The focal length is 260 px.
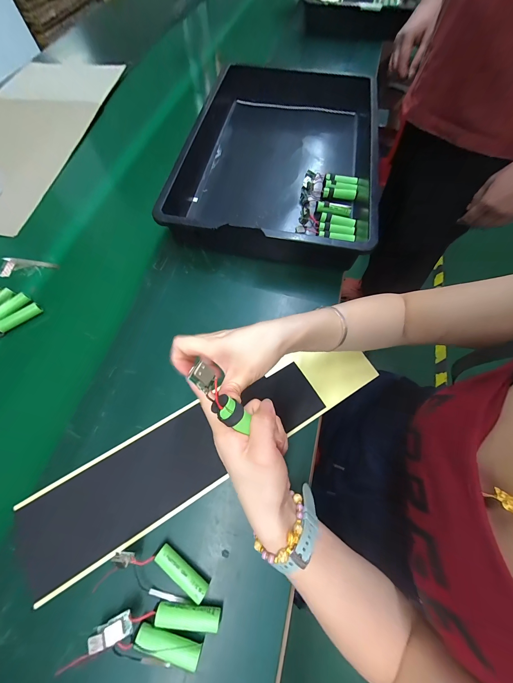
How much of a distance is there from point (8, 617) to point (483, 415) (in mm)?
509

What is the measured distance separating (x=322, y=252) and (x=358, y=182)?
239 mm

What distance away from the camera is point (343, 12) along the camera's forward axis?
2.446ft

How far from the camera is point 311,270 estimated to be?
0.46 meters

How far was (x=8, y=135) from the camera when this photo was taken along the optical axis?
2.418 ft

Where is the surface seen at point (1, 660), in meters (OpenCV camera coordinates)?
(-0.256, 0.322, 0.257)

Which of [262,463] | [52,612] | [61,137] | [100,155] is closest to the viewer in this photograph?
[262,463]

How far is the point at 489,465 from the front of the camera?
0.19 metres

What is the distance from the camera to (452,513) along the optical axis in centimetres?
19.7

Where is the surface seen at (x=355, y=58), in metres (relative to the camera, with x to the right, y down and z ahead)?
(0.361, -1.032, 0.930)

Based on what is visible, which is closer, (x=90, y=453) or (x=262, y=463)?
(x=262, y=463)

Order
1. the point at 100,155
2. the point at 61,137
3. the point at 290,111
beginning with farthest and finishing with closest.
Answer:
the point at 100,155, the point at 61,137, the point at 290,111

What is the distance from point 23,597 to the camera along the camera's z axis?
0.910 ft

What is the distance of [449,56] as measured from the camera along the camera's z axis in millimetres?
434

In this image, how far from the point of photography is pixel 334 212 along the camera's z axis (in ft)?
1.62

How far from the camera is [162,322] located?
1.406 ft

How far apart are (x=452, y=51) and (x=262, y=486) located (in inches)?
28.26

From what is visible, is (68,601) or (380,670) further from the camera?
(68,601)

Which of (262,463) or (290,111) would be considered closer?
(262,463)

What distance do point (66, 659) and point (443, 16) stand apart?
974 mm

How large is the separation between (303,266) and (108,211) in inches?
41.96

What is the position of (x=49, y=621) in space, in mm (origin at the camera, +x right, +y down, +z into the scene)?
(-218, 296, 269)

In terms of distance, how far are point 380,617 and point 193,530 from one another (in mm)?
200
